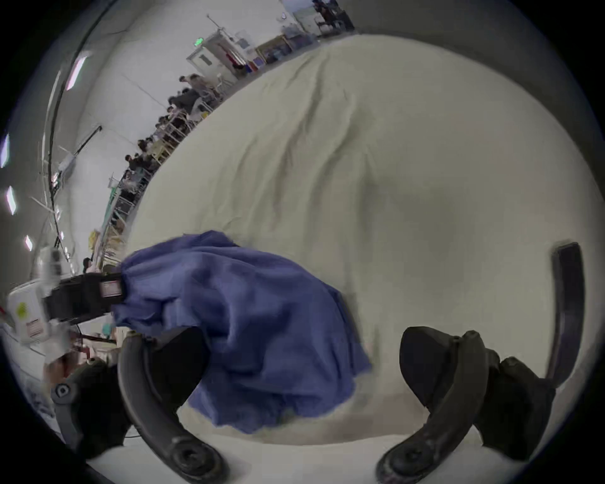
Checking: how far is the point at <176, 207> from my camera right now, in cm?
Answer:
42.4 centimeters.
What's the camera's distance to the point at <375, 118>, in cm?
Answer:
20.3 centimeters.
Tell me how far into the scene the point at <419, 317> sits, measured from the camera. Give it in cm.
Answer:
12.0 centimeters.
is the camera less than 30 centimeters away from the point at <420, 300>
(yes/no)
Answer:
Yes.
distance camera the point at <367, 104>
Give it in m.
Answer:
0.221 meters.
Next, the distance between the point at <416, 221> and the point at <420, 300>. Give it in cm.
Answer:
7.1 centimeters.
